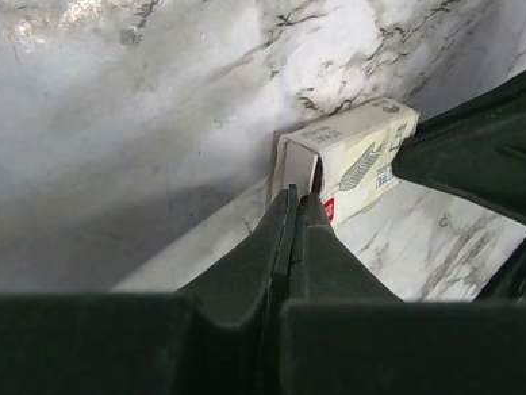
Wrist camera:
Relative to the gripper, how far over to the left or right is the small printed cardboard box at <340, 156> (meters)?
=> 0.012 m to the right.
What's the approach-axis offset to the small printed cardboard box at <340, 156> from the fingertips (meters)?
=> 0.015 m.
